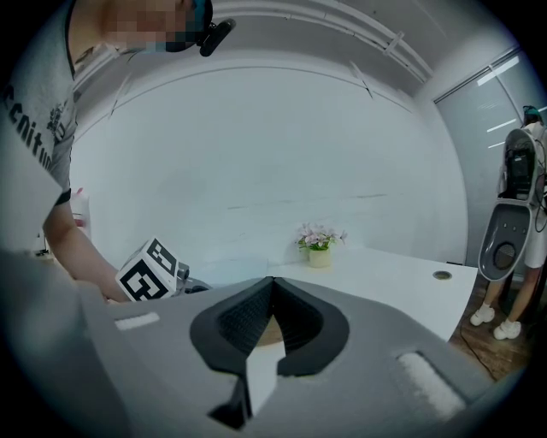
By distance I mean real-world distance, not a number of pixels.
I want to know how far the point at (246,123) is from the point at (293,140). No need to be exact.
Approx. 276 mm
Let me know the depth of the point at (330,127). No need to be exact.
Approx. 656 mm
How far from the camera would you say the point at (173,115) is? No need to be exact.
Approx. 561 mm
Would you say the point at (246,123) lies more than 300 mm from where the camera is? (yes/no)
Yes
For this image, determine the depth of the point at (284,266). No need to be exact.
Approx. 588 mm
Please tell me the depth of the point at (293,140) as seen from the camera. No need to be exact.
Approx. 632 mm
